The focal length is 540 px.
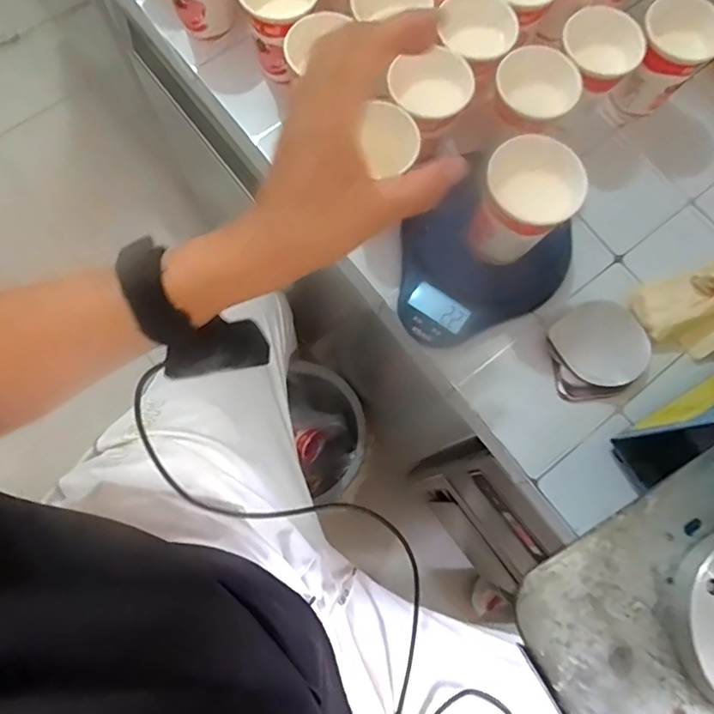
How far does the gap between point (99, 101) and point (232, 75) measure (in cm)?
120.8

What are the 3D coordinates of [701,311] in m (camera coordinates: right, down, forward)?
(0.291, -0.039, 0.455)

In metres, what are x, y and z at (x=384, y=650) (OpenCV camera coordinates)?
(0.027, 0.290, 0.534)

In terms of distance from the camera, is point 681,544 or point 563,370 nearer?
point 681,544

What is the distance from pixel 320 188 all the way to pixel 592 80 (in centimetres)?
32.2

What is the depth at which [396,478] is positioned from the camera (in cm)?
99.0

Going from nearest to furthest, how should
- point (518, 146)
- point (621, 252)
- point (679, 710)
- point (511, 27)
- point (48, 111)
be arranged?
1. point (679, 710)
2. point (518, 146)
3. point (511, 27)
4. point (621, 252)
5. point (48, 111)

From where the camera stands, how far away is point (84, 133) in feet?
5.105

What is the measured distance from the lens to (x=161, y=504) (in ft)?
1.527

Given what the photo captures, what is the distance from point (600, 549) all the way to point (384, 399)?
2.344 ft

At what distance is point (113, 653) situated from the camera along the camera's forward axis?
196mm

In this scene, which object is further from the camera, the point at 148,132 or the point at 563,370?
the point at 148,132

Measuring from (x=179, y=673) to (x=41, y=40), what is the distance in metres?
1.822

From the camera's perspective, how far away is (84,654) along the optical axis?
0.618ft

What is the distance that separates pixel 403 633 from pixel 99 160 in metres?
1.615

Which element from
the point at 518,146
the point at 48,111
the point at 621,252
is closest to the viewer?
the point at 518,146

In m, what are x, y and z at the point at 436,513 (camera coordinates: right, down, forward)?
(0.148, 0.292, 1.005)

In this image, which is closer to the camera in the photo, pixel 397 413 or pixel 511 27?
pixel 511 27

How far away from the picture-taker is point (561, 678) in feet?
0.940

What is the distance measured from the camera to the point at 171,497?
481mm

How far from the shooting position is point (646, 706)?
11.25 inches

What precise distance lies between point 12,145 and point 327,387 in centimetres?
121.6

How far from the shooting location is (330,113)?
269 millimetres
